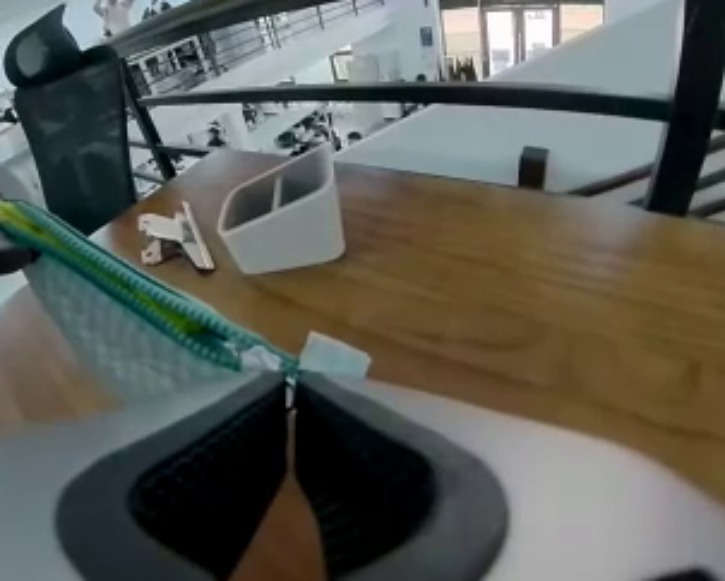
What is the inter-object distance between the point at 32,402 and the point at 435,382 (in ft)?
1.225

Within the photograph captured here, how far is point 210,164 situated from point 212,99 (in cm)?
32.5

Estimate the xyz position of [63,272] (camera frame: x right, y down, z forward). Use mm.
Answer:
(-149, -1, 147)

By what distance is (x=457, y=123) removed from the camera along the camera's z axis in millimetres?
2042

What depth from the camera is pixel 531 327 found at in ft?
0.932

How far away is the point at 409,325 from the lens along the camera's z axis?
1.001 ft

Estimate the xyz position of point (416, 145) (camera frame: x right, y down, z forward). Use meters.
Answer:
(0.370, -0.906, 2.195)

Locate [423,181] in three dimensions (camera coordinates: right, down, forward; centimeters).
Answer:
(7.9, -13.2, 43.7)

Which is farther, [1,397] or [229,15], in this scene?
[229,15]

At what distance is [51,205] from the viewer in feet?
2.807

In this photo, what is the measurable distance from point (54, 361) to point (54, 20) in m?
0.867

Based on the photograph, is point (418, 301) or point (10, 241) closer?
point (10, 241)

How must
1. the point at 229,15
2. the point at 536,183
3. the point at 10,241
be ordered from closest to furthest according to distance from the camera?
the point at 10,241 < the point at 229,15 < the point at 536,183

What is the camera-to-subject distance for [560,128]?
1.820m

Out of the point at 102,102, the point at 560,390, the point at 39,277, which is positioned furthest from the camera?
the point at 102,102

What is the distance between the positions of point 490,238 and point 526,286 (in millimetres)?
67

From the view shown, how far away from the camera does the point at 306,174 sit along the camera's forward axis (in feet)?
1.229

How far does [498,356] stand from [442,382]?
45mm

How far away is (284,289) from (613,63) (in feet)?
6.098

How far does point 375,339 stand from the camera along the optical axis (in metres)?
0.301

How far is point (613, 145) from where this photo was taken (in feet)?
5.649

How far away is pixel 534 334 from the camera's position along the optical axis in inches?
11.02

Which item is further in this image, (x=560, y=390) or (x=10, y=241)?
(x=560, y=390)
